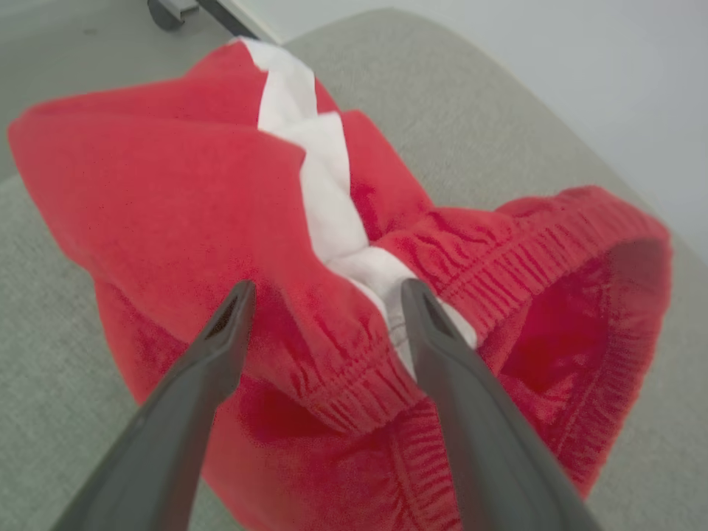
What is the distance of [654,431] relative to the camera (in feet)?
0.708

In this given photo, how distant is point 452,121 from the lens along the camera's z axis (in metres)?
0.281

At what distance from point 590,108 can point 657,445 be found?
1.234ft

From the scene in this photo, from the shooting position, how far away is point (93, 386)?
0.126 m

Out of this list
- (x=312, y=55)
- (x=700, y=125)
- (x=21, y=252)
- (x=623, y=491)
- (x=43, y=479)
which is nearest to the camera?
(x=43, y=479)

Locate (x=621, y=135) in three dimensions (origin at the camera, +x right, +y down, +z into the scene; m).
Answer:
(0.308, -0.151, 0.438)

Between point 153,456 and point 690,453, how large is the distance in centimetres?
30.5

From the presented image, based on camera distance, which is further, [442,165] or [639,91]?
[639,91]

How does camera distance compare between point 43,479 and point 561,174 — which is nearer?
point 43,479

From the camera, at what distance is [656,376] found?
0.237m

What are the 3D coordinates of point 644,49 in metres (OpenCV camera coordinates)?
(0.294, -0.220, 0.381)

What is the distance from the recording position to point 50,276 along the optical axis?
135 millimetres

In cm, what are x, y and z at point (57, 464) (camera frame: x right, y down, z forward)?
(-10.6, 7.2, 11.4)

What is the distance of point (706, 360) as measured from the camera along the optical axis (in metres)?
0.276

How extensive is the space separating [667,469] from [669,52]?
1.283ft

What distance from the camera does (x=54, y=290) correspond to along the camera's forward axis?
0.437 feet

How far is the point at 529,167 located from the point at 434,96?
9.1 centimetres

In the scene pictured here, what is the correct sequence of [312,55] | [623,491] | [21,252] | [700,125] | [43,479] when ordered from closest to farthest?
[43,479], [21,252], [623,491], [312,55], [700,125]

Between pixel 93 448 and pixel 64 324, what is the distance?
4.9 cm

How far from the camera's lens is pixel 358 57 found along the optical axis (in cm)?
26.9

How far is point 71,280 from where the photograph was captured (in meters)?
0.136

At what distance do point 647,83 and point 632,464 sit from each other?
39.2 centimetres

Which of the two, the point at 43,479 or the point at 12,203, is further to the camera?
the point at 12,203
